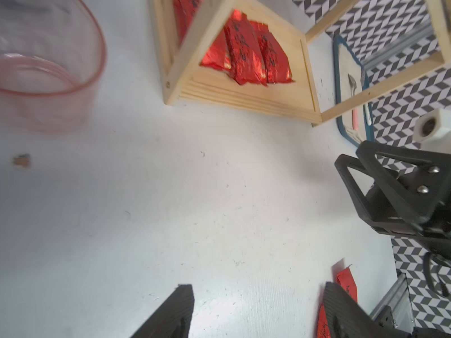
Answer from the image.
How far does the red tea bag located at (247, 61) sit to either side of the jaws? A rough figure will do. 2 mm to the left
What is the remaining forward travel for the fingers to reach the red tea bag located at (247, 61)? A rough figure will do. 227 mm
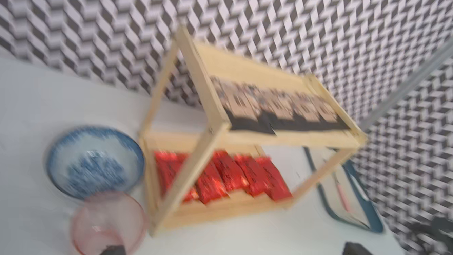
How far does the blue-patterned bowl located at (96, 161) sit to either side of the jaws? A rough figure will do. 197 mm to the left
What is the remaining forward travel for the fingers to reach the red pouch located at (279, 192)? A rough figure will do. 310 mm
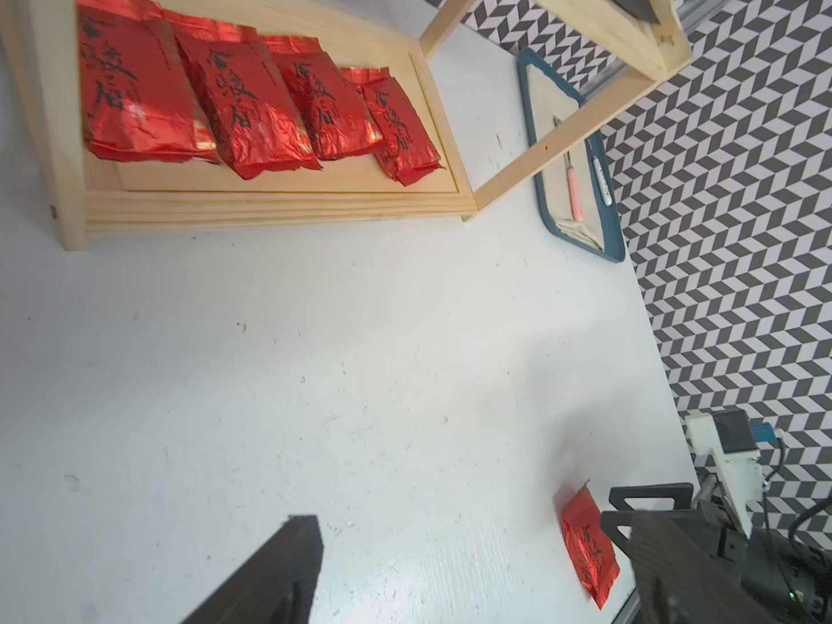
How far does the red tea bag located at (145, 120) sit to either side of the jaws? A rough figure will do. 159 mm to the left
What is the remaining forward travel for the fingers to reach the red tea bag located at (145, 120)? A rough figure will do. 152 mm
